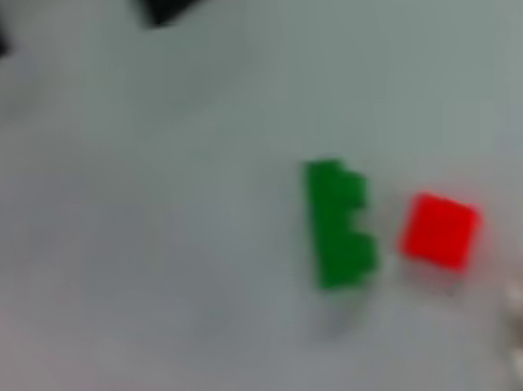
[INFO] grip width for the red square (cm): 1.6
